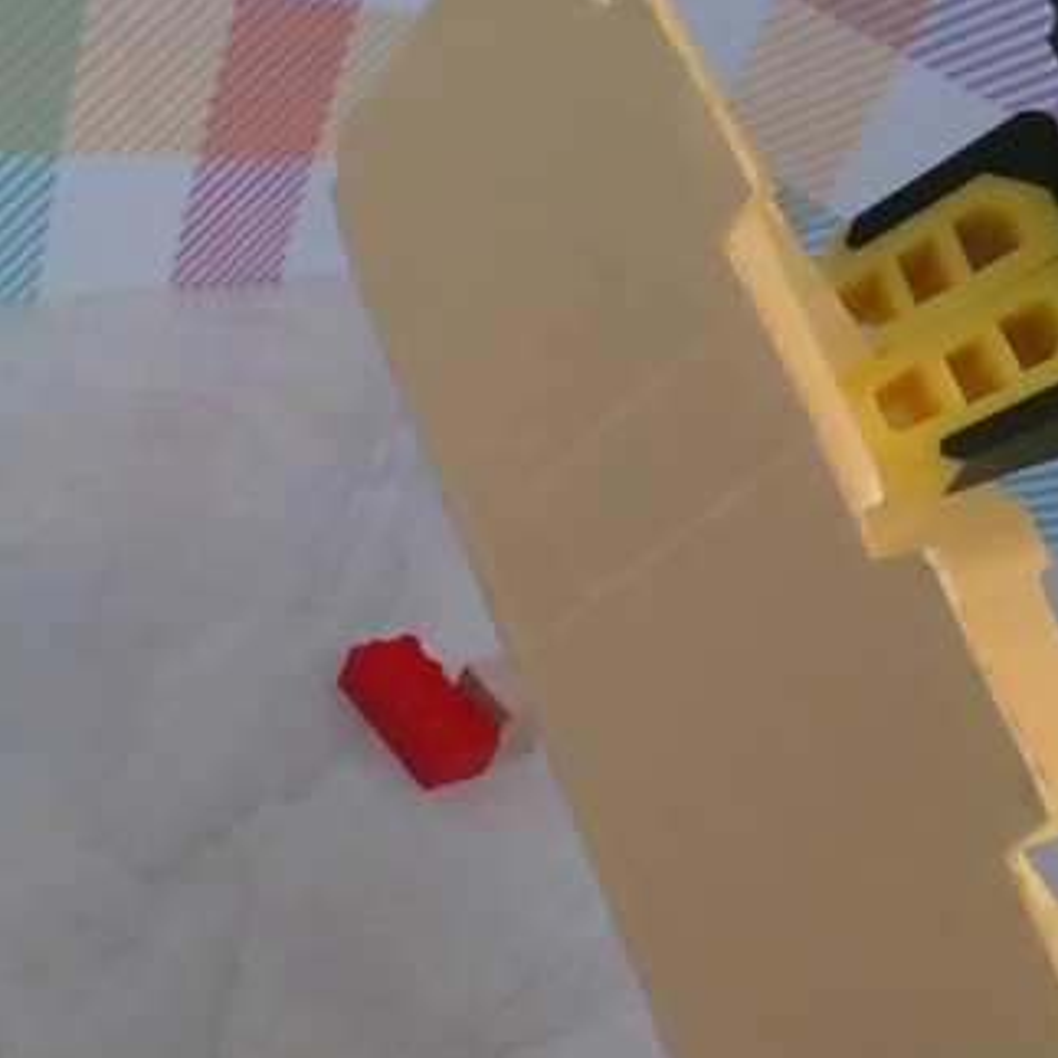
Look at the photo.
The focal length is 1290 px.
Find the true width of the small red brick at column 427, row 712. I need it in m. 0.04 m
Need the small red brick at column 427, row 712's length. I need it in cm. 7 cm
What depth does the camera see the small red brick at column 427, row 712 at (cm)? 49 cm
